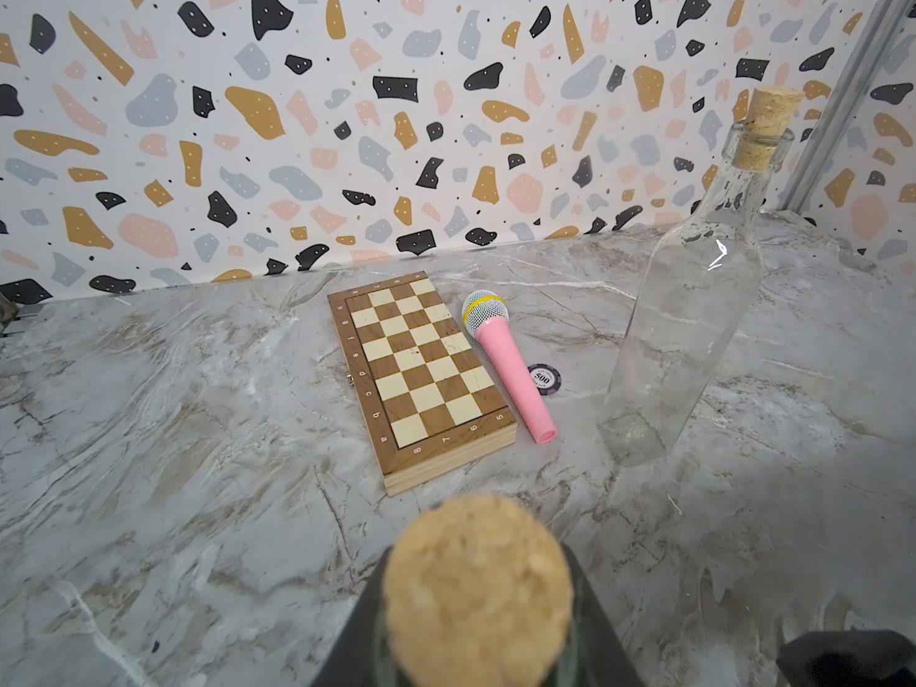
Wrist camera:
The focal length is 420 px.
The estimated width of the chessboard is 11.7 centimeters.
